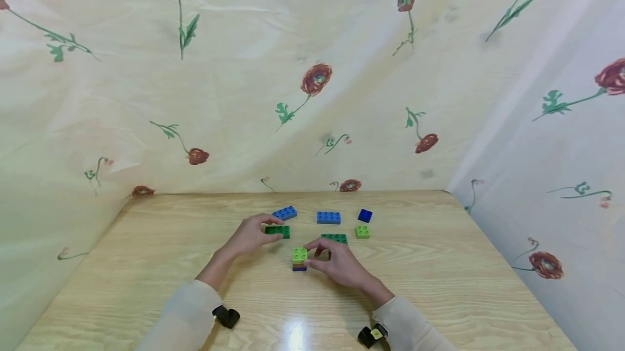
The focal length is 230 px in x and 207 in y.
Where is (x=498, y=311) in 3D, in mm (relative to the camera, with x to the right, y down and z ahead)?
(388, 301, 462)

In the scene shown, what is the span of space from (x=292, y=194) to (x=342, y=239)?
23.5 cm

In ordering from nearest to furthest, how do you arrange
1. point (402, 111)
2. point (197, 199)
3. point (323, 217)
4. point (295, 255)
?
1. point (295, 255)
2. point (402, 111)
3. point (323, 217)
4. point (197, 199)

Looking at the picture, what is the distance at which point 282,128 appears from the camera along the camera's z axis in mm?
562

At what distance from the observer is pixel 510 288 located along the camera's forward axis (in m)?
0.500

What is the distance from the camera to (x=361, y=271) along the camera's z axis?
447 millimetres

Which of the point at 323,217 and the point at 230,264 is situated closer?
the point at 230,264

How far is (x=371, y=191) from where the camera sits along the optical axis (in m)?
0.751

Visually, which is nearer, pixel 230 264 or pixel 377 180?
pixel 230 264

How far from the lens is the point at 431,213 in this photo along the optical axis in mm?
649

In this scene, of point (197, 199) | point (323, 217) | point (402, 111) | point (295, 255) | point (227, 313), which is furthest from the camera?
point (197, 199)

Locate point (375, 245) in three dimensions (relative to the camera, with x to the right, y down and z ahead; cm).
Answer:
(17.8, 19.6, 58.2)

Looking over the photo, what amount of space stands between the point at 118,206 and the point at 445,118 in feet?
2.965

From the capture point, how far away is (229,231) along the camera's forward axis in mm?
615

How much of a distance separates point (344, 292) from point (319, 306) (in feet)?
0.201

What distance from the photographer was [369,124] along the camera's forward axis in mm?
575

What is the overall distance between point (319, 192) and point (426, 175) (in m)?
0.333

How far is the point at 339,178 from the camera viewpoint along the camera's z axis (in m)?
0.707

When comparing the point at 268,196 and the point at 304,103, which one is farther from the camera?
the point at 268,196

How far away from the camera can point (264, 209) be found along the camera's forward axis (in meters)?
0.672

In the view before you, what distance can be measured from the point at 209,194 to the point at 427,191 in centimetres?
70.3

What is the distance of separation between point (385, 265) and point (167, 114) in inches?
25.00

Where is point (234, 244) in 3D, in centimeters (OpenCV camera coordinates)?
(-14.3, 15.5, 47.0)
